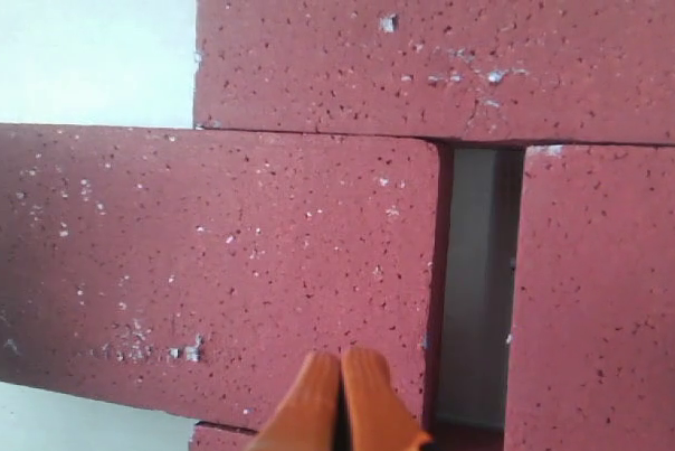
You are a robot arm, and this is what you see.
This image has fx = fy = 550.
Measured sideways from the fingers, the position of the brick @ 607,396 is 8.8 centimeters to the right.
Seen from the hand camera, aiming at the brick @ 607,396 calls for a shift down.
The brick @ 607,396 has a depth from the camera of 18.4 centimeters.
